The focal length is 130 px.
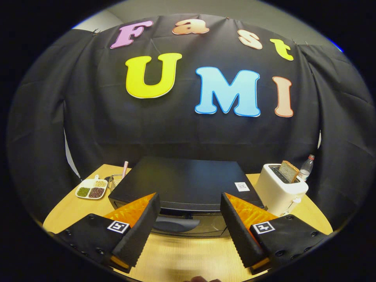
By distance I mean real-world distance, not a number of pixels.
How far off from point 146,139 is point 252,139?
56.4cm

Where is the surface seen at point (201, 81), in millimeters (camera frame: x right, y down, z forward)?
(59, -336, 552)

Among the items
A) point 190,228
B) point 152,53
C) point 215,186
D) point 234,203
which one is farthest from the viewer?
point 152,53

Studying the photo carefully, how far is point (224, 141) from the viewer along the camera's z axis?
628 mm

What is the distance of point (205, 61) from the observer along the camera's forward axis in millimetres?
522

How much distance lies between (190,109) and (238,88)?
10.88 inches

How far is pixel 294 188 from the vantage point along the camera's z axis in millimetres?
250

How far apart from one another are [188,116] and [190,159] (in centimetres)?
24.8

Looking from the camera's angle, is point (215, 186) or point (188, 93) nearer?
point (215, 186)

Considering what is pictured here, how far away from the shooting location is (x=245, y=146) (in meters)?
0.633

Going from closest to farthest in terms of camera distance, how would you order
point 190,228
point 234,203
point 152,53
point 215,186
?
point 234,203, point 190,228, point 215,186, point 152,53

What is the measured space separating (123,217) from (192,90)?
1.995ft

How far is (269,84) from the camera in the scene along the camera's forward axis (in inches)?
21.03

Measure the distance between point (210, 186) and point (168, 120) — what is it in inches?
17.04

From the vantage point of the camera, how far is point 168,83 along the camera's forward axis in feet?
1.820

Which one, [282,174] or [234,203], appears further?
[282,174]

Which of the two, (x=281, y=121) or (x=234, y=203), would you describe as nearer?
(x=234, y=203)

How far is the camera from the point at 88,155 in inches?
24.91

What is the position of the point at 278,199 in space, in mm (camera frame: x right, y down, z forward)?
(286, 213, 277)

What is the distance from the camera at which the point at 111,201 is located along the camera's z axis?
0.645 feet

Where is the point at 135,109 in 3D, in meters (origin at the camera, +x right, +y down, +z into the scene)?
(-0.269, -0.188, 0.584)

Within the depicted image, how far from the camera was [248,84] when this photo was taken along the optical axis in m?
0.545

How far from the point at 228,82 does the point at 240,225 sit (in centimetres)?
65.6
